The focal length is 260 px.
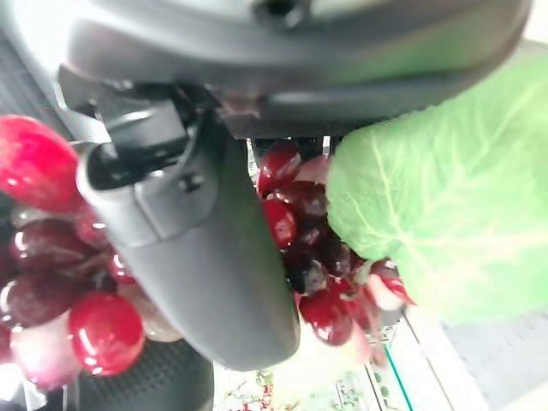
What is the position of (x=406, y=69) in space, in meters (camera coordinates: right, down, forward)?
(0.024, -0.026, 0.047)

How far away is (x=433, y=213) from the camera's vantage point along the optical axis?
0.070 meters

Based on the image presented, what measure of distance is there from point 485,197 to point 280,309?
61 millimetres

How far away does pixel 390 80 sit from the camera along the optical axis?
0.049 meters

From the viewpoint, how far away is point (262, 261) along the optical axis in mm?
68

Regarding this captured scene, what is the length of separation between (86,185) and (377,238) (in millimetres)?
77

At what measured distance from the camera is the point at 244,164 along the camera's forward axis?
0.212ft

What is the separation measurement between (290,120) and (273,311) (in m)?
0.053

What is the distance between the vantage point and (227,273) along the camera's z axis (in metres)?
0.061

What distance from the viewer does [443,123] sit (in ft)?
0.211

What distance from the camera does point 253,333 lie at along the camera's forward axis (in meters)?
0.074

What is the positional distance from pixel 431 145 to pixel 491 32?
0.089 feet

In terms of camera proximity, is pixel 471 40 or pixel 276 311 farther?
pixel 276 311

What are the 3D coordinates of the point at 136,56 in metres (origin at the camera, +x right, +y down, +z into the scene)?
(-0.022, -0.026, 0.042)

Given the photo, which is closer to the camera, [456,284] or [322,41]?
[322,41]

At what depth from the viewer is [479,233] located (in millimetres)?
65

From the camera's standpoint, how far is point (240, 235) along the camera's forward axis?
6.1 centimetres

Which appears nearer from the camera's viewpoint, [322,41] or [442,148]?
[322,41]

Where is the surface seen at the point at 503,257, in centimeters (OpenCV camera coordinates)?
(5.8, 1.1, 6.4)

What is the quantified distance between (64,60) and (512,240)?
10.1 centimetres
